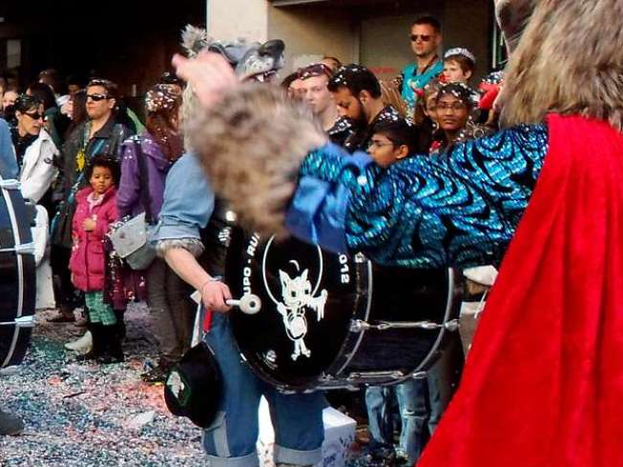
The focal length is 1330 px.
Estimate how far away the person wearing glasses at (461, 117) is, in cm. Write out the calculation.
Edge pixels: (444, 83), (444, 150)
True span ≈ 31.0 cm
Span in pixels = 150 - 83 = 67 px
Distance = focal length · true span / span in pixels = 1330 · 31.0 / 67 = 615.4 cm
